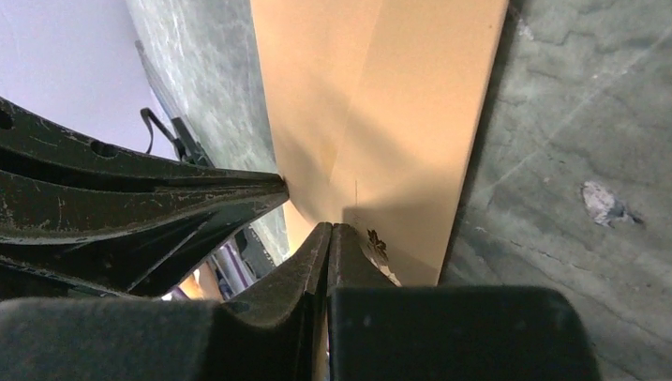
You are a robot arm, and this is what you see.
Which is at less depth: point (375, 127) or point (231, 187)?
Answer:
Point (375, 127).
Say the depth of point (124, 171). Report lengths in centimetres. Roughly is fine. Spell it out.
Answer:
Fifteen centimetres.
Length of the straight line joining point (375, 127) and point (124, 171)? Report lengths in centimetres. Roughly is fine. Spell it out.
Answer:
Ten centimetres.
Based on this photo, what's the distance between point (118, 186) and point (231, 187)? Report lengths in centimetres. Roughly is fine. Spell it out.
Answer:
Four centimetres.
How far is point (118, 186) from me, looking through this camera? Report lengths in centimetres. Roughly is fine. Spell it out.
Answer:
Fifteen centimetres.
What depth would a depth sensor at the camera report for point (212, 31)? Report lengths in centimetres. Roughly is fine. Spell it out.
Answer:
Twenty-two centimetres.
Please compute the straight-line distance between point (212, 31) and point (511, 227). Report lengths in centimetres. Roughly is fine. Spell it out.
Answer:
Nineteen centimetres.
